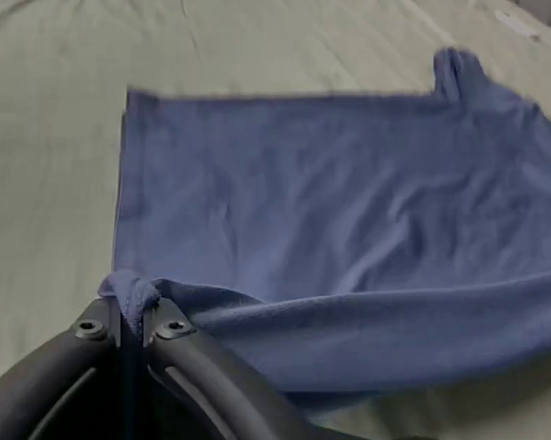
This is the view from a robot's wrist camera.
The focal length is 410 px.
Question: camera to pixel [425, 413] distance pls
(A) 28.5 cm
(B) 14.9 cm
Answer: A

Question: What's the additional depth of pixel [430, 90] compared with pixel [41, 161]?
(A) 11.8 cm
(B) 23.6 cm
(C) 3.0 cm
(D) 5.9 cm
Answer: B

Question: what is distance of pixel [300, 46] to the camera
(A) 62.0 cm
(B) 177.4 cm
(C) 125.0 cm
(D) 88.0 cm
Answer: A

